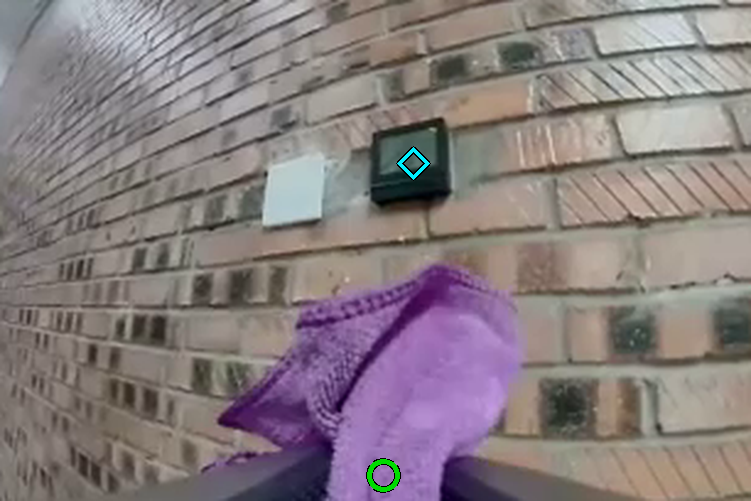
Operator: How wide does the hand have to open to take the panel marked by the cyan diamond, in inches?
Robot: about 3.6 inches
